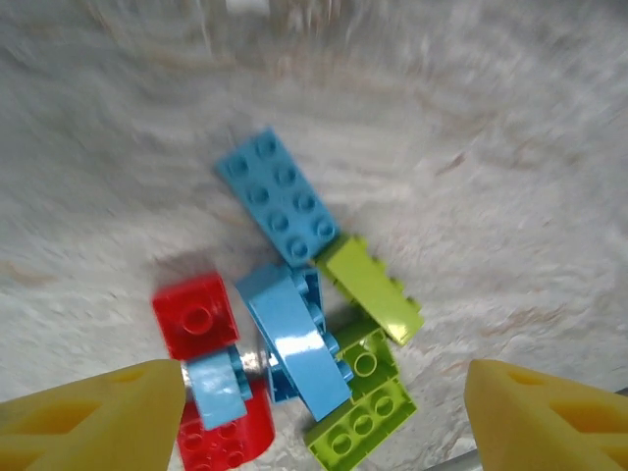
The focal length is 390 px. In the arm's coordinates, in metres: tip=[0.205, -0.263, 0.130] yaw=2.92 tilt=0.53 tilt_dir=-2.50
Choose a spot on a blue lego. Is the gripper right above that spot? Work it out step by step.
Blue lego: at (260, 172)
Going straight down, the gripper lands at: (269, 318)
Gap right in the image ≈ 0.005 m, after correcting for the viewing angle (in raw pixels, the point is left of the landing spot)
Gap up in the image ≈ 0.060 m
Image right, in the arm's axes = (cos(yaw), sin(yaw)) = (cos(2.92), sin(2.92)) = (-0.976, 0.220)
Image up, in the arm's axes = (-sin(yaw), cos(yaw)) = (-0.220, -0.976)
Move = gap right × image right + gap up × image up = 0.005 × (-0.976, 0.220) + 0.060 × (-0.220, -0.976) = (-0.018, -0.057) m
Goal = tip + move = (0.205, -0.263) + (-0.018, -0.057) = (0.187, -0.320) m
Length of the move = √((-0.018)² + (-0.057)²) = 0.060 m
Lined up (within 0.02 m)? 0.060 ≥ 0.02, so no
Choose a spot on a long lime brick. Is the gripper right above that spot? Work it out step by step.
Long lime brick: at (345, 262)
Going straight down, the gripper lands at: (269, 318)
Gap right in the image ≈ 0.043 m
Gap up in the image ≈ 0.017 m
Image right, in the arm's axes = (cos(yaw), sin(yaw)) = (cos(2.92), sin(2.92)) = (-0.976, 0.220)
Image up, in the arm's axes = (-sin(yaw), cos(yaw)) = (-0.220, -0.976)
Move = gap right × image right + gap up × image up = 0.043 × (-0.976, 0.220) + 0.017 × (-0.220, -0.976) = (-0.046, -0.007) m
Goal = tip + move = (0.205, -0.263) + (-0.046, -0.007) = (0.159, -0.270) m
Length of the move = √((-0.046)² + (-0.007)²) = 0.047 m
Lined up (within 0.02 m)? 0.047 ≥ 0.02, so no
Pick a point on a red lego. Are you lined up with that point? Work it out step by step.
Red lego: at (192, 309)
Going straight down, the gripper lands at: (269, 318)
Gap right in the image ≈ -0.027 m
Gap up in the image ≈ -0.002 m
Image right, in the arm's axes = (cos(yaw), sin(yaw)) = (cos(2.92), sin(2.92)) = (-0.976, 0.220)
Image up, in the arm's axes = (-sin(yaw), cos(yaw)) = (-0.220, -0.976)
Move = gap right × image right + gap up × image up = -0.027 × (-0.976, 0.220) + (-0.002) × (-0.220, -0.976) = (0.027, -0.004) m
Goal = tip + move = (0.205, -0.263) + (0.027, -0.004) = (0.232, -0.267) m
Length of the move = √(0.027² + (-0.004)²) = 0.027 m
Lined up (within 0.02 m)? 0.027 ≥ 0.02, so no
